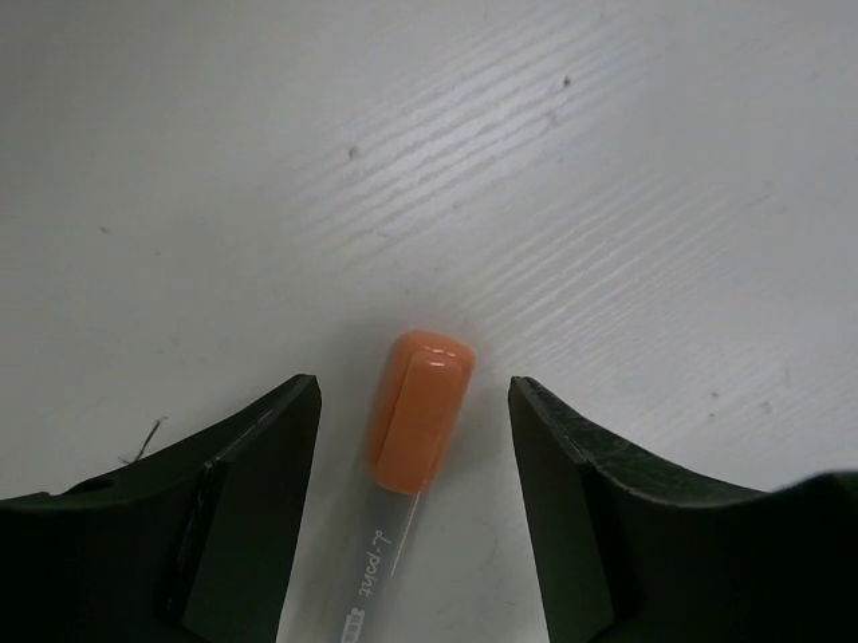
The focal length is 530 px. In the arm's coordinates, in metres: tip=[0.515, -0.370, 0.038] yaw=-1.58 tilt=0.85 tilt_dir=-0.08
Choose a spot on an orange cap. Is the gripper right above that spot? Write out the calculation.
Orange cap: pixel (424, 385)
Going straight down, the gripper lands at: (412, 385)
Error right in the picture ≈ 0.004 m
Error up in the picture ≈ 0.000 m
Picture right, in the arm's axes = (cos(yaw), sin(yaw)) = (cos(-1.58), sin(-1.58)) = (-0.009, -1.000)
Picture up, in the arm's axes = (-sin(yaw), cos(yaw)) = (1.000, -0.009)
Move = error right · picture right + error up · picture up = 0.004 · (-0.009, -1.000) + 0.000 · (1.000, -0.009) = (0.000, -0.004) m
Target = tip + move = (0.515, -0.370) + (0.000, -0.004) = (0.515, -0.374) m
Length of the move = √(0.000² + (-0.004)²) = 0.004 m
Lined up (within 0.02 m)? 0.004 < 0.02, so yes
